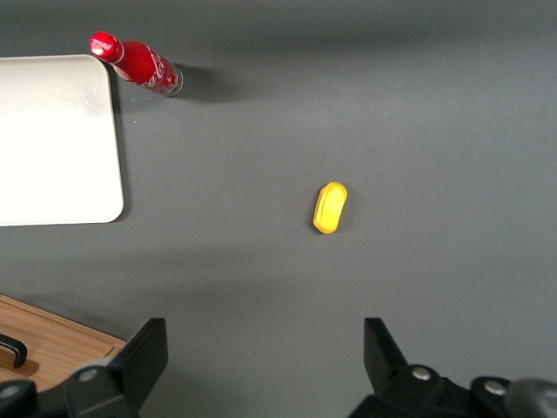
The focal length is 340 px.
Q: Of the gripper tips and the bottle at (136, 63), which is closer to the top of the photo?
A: the bottle at (136, 63)
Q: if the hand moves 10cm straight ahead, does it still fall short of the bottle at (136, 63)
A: yes
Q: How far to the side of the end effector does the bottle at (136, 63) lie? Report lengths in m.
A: left 0.164
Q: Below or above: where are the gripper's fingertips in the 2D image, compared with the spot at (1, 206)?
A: below
